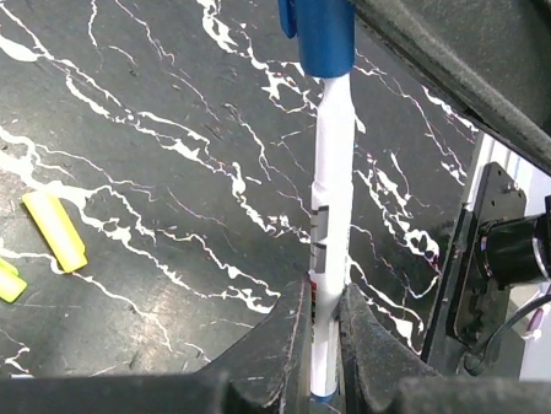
Scanning this photo from bottom to top, which do you reach first, the blue cap at column 317, row 15 or the yellow cap at column 49, row 214?
The yellow cap

If something struck the yellow cap at column 49, row 214 on its left as seen in the photo, would the yellow cap at column 49, row 214 move toward the edge or the middle of the frame?
The middle

By the rule that equal-sized things look smaller with distance, which of two equal-sized objects at these positions would seem largest, the blue cap at column 317, row 15 or the yellow cap at column 49, row 214?
The blue cap

Would taping a card over the right half of the image leave the yellow cap at column 49, row 214 mostly uncovered?
Yes

Advising a photographer using on-camera flash on two matching objects: which risks being overexposed, the blue cap at column 317, row 15 or the yellow cap at column 49, row 214?
The blue cap

